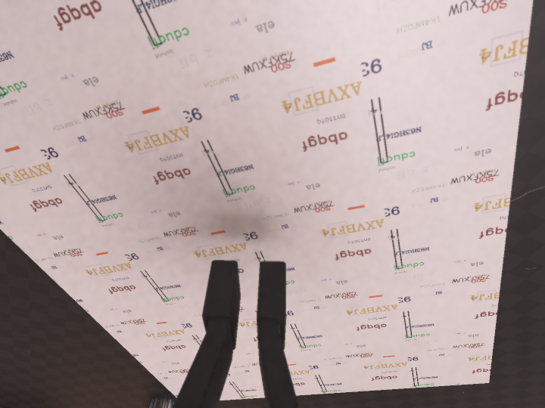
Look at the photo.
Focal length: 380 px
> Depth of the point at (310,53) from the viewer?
11.0cm.
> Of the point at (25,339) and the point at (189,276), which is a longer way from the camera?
The point at (25,339).
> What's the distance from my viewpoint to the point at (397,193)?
14.1cm.
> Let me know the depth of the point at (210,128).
12.9cm.
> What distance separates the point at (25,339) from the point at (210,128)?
20.2cm.
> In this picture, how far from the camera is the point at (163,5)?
10.5cm.
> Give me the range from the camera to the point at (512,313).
18.5cm.
